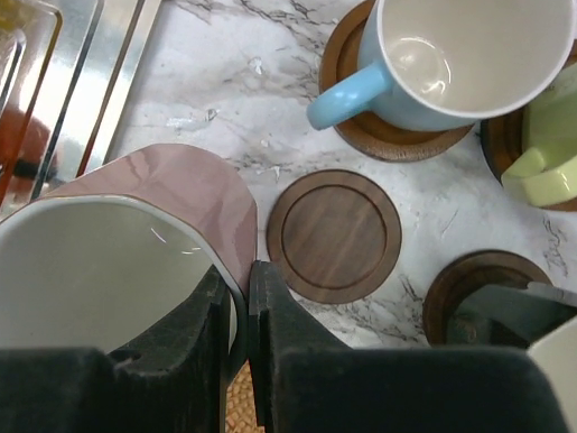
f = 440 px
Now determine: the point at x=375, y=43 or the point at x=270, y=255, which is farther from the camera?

The point at x=270, y=255

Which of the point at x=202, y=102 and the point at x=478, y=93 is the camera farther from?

The point at x=202, y=102

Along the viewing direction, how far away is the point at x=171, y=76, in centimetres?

Approximately 29.5 cm

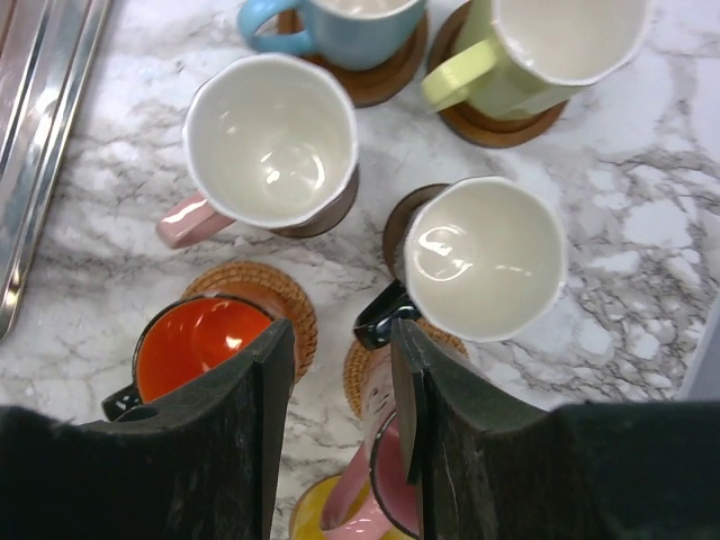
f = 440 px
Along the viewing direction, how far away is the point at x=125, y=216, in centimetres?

Approximately 32.4 cm

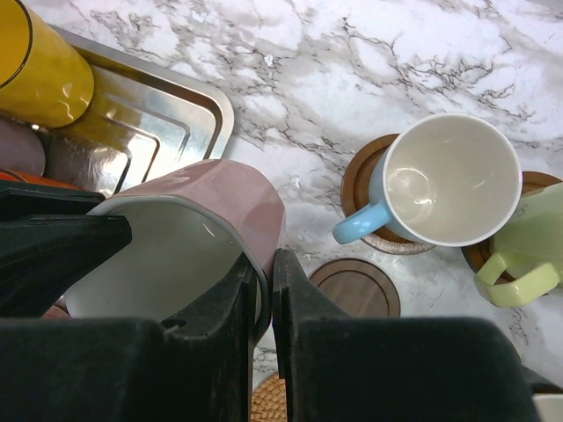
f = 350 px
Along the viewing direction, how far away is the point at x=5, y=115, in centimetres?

Approximately 29.9 cm

